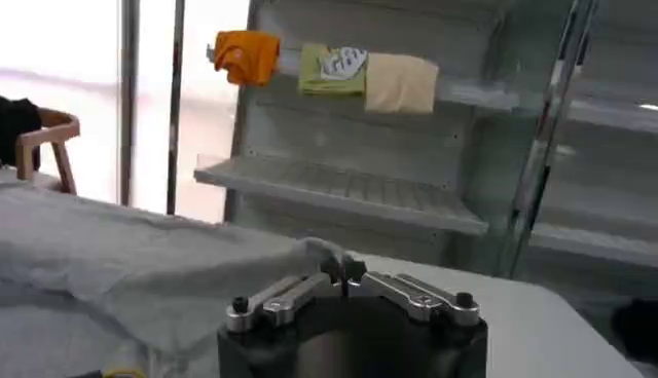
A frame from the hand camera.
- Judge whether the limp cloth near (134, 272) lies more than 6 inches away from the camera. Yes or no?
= Yes.
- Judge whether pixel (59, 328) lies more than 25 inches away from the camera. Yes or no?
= No.
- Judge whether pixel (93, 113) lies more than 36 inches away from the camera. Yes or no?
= Yes.
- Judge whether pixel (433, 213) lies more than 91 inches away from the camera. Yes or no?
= No.
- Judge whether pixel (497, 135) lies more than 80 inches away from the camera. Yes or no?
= No.
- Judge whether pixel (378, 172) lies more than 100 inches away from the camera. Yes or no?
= No.
